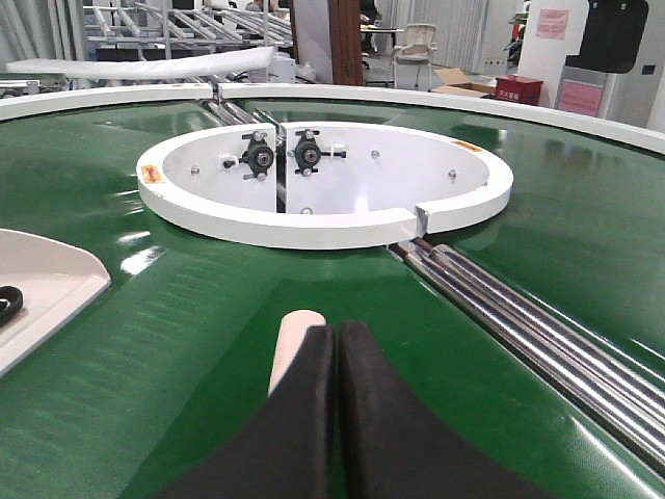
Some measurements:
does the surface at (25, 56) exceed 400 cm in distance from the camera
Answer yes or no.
no

